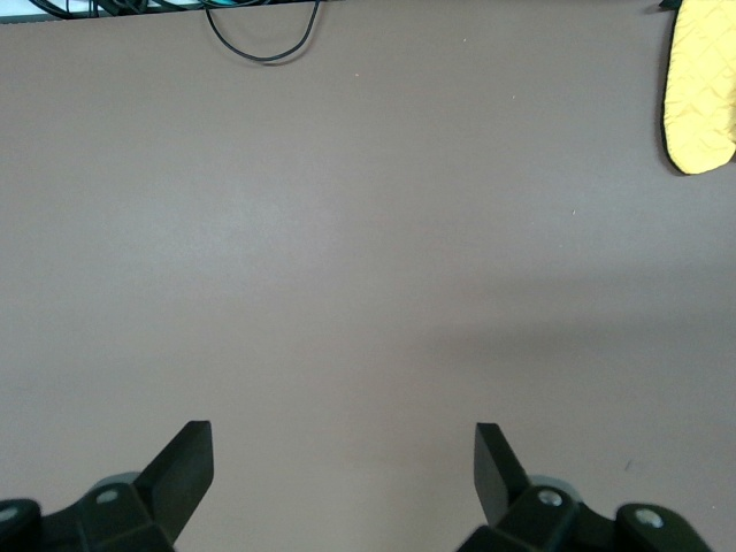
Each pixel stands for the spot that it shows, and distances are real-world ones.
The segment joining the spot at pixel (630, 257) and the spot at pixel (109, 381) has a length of 76.4 cm.
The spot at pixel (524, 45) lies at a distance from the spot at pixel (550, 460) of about 58.6 cm.
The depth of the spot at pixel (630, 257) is 62.2 cm.
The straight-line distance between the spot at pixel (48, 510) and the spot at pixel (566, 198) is 87.5 cm.
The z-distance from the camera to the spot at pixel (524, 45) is 60.5 cm.
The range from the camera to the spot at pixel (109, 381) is 64.0 cm.
